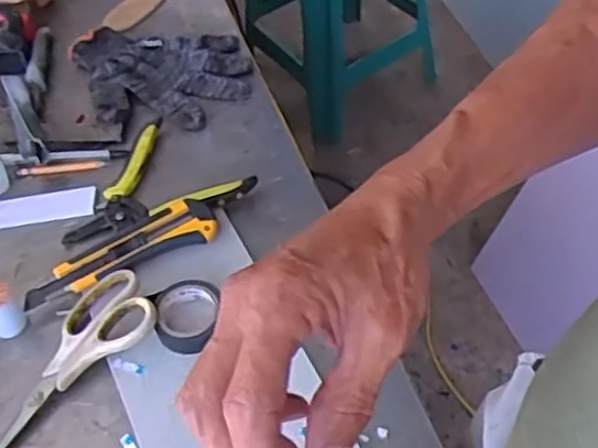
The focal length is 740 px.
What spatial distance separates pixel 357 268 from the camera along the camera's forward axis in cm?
28.8

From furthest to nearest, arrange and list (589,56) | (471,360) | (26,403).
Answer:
(471,360)
(26,403)
(589,56)

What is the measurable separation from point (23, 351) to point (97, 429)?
0.10m

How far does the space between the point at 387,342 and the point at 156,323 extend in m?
0.32

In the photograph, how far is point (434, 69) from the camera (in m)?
1.85

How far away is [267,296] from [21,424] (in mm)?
356

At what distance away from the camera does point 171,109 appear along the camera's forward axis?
0.75 meters

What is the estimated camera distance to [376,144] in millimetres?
1755

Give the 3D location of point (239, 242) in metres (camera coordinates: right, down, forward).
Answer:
(-0.051, 0.016, 0.637)

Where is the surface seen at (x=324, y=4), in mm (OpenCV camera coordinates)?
(54, -463, 1566)

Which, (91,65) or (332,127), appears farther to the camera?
(332,127)

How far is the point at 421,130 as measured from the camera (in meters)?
1.79

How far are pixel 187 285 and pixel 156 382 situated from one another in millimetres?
81

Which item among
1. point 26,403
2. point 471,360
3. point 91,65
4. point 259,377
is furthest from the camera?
point 471,360

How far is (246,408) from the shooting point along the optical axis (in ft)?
0.85

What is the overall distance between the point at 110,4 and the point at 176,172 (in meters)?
0.32

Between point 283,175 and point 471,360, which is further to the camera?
point 471,360

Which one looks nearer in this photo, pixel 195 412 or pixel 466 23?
pixel 195 412

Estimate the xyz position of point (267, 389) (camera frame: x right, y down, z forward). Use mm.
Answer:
(-11, 59, 262)

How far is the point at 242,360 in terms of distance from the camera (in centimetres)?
26.8

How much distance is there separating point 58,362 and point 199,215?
166mm

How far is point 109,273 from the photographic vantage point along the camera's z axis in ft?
2.01

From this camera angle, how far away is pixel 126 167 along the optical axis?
2.319ft
